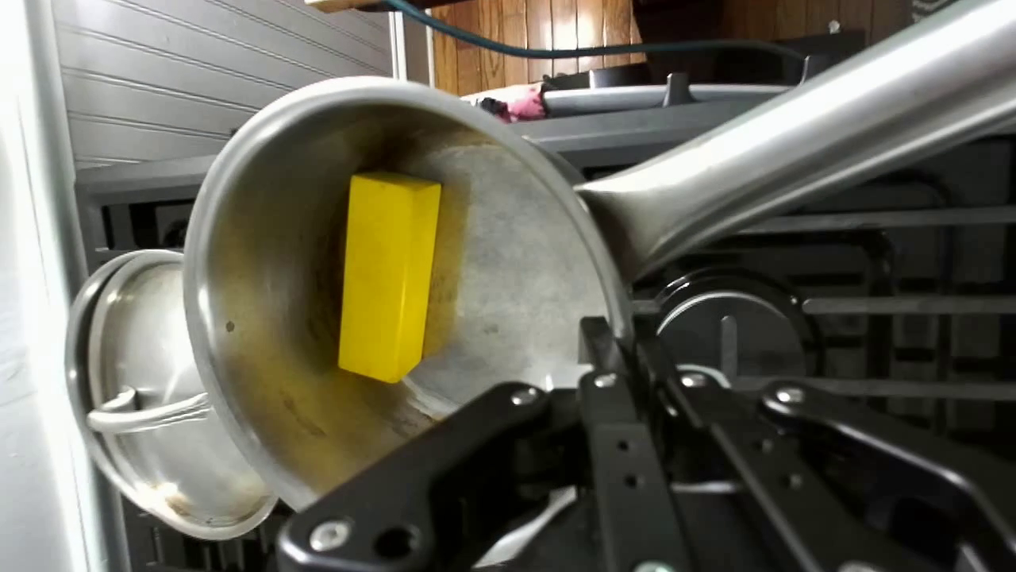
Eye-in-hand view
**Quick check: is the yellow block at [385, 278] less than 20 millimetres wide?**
Nope

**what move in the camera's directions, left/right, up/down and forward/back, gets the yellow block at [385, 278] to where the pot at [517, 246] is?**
49 millimetres to the right, then 12 millimetres up, then 2 millimetres back

